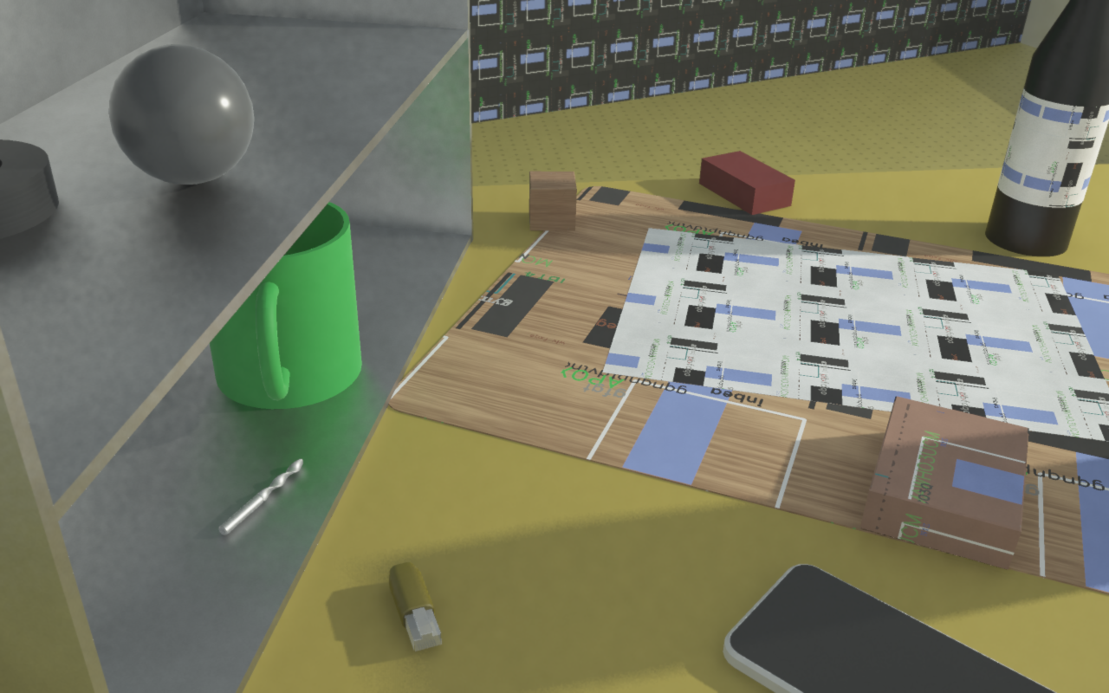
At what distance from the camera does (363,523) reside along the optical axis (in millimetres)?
498

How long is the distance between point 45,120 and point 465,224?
30.9 cm

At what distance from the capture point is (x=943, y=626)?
451 millimetres

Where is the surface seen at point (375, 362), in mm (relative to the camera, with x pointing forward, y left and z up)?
(611, 106, -10)

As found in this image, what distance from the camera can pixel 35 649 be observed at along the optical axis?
29.2cm

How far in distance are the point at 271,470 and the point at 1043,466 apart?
15.94 inches

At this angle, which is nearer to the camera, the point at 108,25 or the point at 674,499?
the point at 674,499

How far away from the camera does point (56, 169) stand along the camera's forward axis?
1.518ft

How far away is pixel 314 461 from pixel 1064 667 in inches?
14.15

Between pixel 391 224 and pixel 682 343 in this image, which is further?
pixel 391 224

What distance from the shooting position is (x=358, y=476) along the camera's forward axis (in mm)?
528

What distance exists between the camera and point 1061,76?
2.313 feet

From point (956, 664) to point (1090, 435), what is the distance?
0.218 metres

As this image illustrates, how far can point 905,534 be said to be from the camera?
49.3 cm

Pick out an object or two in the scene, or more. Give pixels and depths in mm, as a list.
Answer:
- plug [414,605]: 436 mm

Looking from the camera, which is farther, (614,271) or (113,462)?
(614,271)

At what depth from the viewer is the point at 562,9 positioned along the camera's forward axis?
10.409 ft

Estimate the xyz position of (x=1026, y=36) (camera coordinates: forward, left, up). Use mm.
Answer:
(4175, -1912, 1255)
